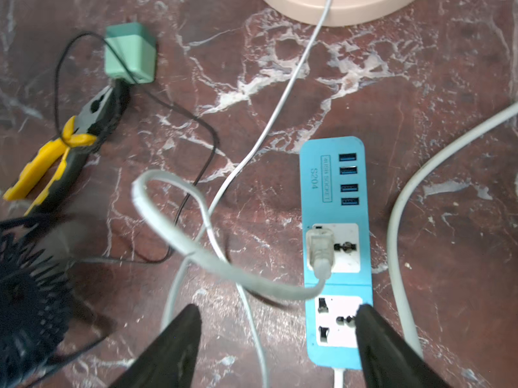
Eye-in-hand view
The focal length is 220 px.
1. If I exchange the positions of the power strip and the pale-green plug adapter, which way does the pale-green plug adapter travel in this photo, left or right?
right
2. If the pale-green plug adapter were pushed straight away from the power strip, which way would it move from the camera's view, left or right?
left
